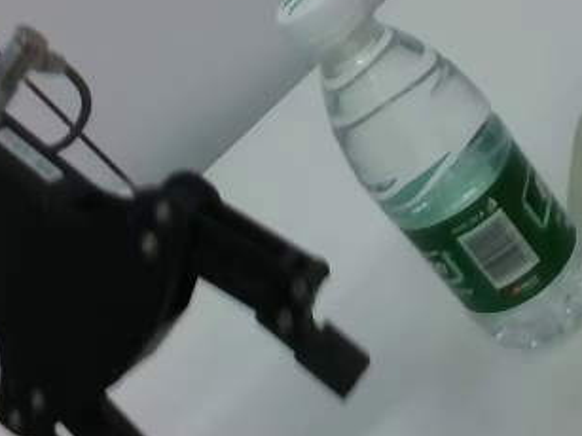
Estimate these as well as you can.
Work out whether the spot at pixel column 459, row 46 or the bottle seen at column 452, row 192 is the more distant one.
the spot at pixel column 459, row 46

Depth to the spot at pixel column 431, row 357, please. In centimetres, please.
about 52.4 cm

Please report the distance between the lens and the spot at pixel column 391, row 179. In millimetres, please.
about 441 mm

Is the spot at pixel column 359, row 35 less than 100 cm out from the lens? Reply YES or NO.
YES

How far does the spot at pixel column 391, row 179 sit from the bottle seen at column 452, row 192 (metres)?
about 0.024 m

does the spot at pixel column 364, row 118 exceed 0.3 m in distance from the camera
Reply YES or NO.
YES

